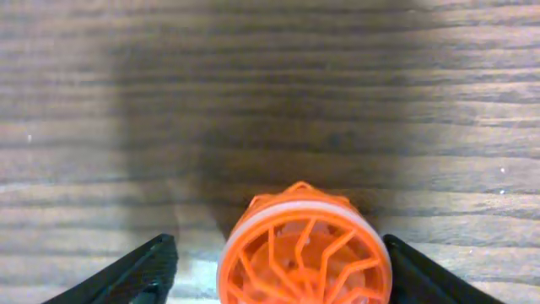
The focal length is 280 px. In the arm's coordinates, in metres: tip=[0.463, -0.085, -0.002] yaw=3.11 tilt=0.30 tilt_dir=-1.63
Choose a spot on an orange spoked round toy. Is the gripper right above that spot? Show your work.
Orange spoked round toy: at (305, 258)
Where the gripper would land: (269, 249)
Gap right in the picture ≈ 0.011 m
Gap up in the picture ≈ 0.006 m (measured in the arm's xy plane; from this camera angle, the point appears below the landing spot)
Picture right, in the arm's axes = (cos(yaw), sin(yaw)) = (cos(3.11), sin(3.11)) = (-1.000, 0.032)
Picture up, in the arm's axes = (-sin(yaw), cos(yaw)) = (-0.032, -1.000)
Move = gap right * picture right + gap up * picture up = 0.011 * (-1.000, 0.032) + 0.006 * (-0.032, -1.000) = (-0.011, -0.006) m
New position = tip + move = (0.463, -0.085) + (-0.011, -0.006) = (0.452, -0.091) m
Distance to move = sqrt((-0.011)^2 + (-0.006)^2) = 0.013 m
Lined up (within 0.02 m)? 0.013 < 0.02, so yes
